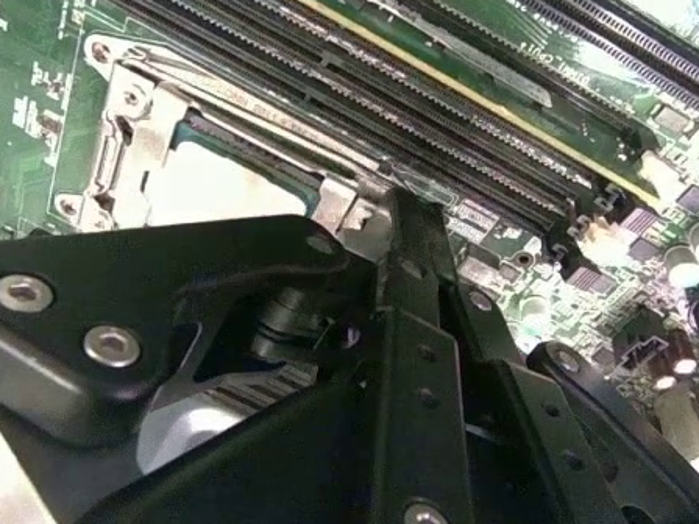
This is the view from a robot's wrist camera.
Seen from the camera, pixel <95, 331> lies at a depth of 7 cm.
The camera is separated from pixel <587, 212> by 15 cm.
Pixel <251, 44> and pixel <95, 331> are 10 cm apart.
The 3D distance between pixel <518, 431> and pixel <584, 248> comes to 8 cm.
The distance between the camera and pixel <518, 431> comes out to 9 cm.
